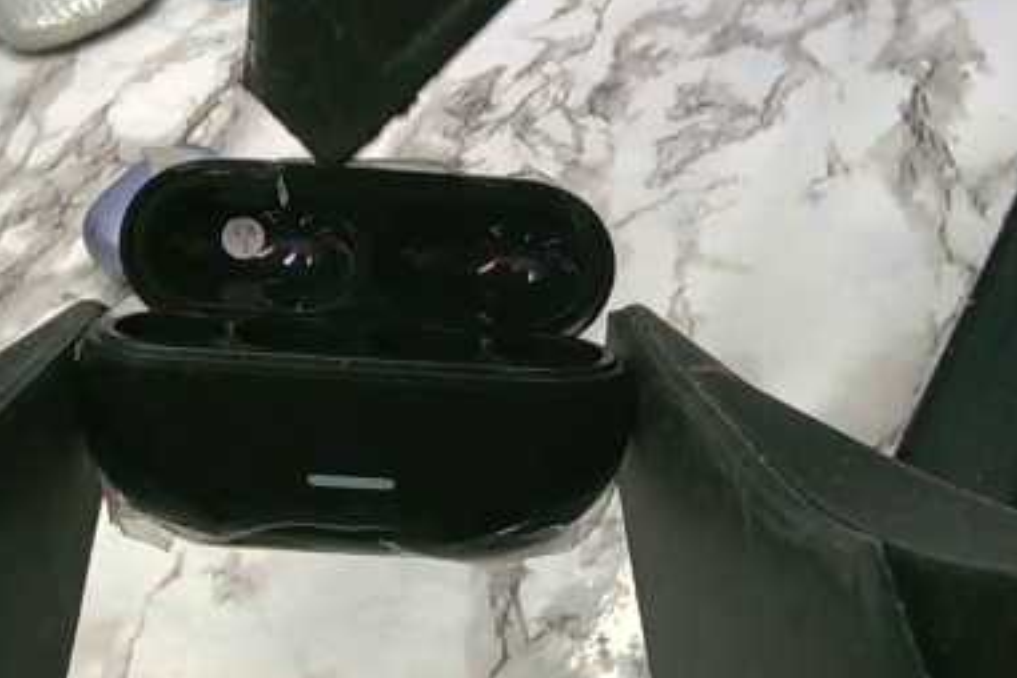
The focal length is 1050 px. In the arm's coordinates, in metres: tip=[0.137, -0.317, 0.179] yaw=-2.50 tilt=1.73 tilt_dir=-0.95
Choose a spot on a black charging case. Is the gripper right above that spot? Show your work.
Black charging case: pixel (356, 369)
Spot straight below the gripper: (362, 333)
Error right in the image ≈ 0.003 m
Error up in the image ≈ -0.025 m
Image right, in the arm's axes = (cos(yaw), sin(yaw)) = (cos(-2.50), sin(-2.50)) = (-0.801, -0.598)
Image up, in the arm's axes = (-sin(yaw), cos(yaw)) = (0.598, -0.801)
Move = error right * image right + error up * image up = 0.003 * (-0.801, -0.598) + (-0.025) * (0.598, -0.801) = (-0.017, 0.018) m
New position = tip + move = (0.137, -0.317) + (-0.017, 0.018) = (0.120, -0.299) m
Distance to move = sqrt((-0.017)^2 + 0.018^2) = 0.025 m
Lined up (within 0.02 m)? 0.025 >= 0.02, so no
